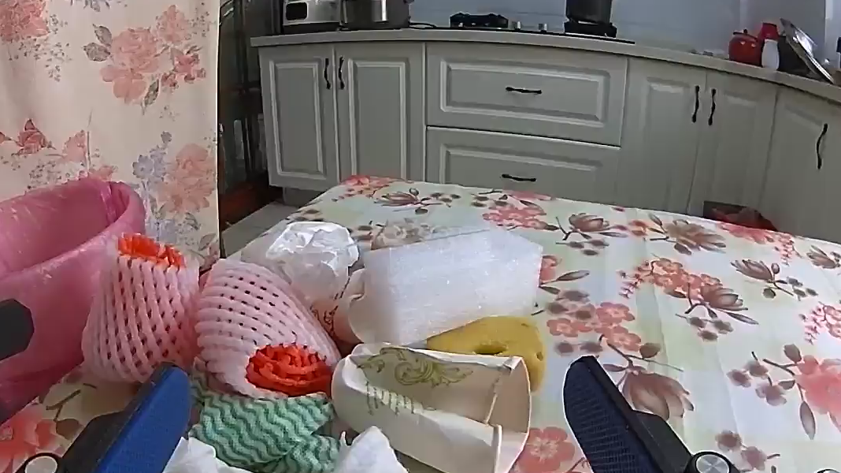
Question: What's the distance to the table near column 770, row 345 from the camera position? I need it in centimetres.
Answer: about 27.2 cm

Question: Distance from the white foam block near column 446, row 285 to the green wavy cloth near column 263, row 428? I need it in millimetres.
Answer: about 123 mm

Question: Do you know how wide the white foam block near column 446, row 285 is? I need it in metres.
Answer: about 0.052 m

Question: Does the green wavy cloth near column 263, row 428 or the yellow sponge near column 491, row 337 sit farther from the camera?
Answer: the yellow sponge

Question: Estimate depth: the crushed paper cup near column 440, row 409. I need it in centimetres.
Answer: about 23.7 cm

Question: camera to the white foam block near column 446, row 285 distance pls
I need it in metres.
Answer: about 0.265 m

